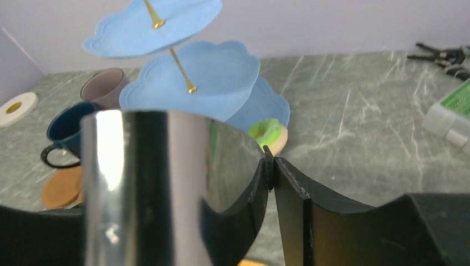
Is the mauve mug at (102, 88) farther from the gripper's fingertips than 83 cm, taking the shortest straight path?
No
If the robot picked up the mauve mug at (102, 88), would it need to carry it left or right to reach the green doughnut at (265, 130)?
right
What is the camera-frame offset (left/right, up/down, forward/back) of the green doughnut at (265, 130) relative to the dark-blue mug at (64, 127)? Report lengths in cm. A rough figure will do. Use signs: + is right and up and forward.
(35, -1, -9)
